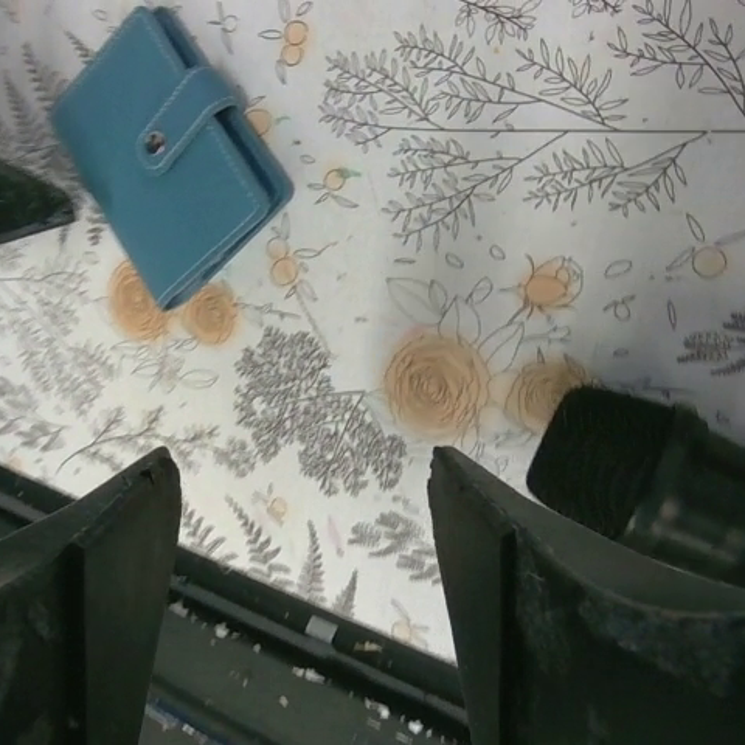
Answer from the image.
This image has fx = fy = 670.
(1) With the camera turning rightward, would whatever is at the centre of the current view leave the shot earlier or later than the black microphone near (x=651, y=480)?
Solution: earlier
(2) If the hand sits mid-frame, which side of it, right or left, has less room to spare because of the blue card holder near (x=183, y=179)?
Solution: left
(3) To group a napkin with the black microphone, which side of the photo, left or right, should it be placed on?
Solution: right
